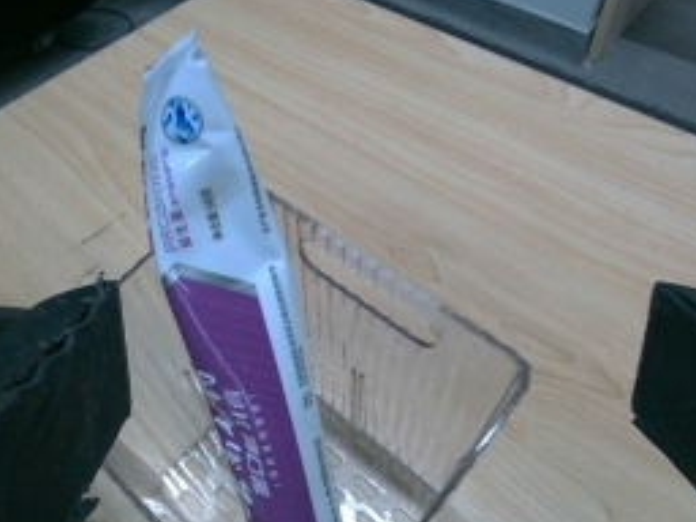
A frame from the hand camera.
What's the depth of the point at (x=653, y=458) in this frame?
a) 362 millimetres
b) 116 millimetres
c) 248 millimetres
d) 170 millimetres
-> c
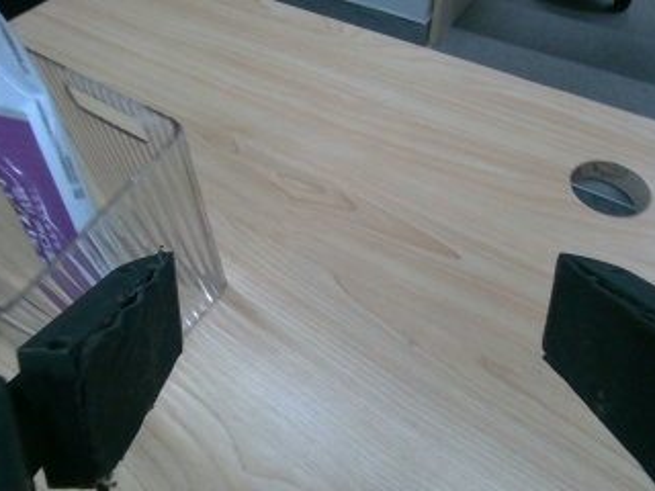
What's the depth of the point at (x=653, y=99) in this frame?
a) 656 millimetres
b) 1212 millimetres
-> b
